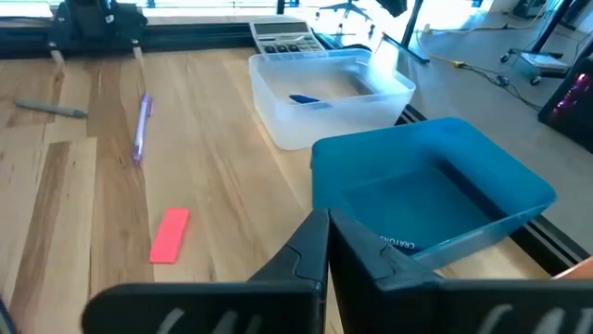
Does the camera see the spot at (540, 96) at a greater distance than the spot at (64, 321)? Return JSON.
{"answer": true}
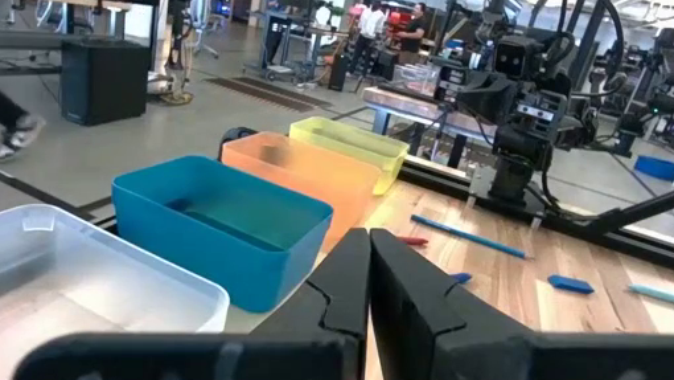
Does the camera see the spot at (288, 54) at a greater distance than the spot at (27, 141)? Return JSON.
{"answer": true}
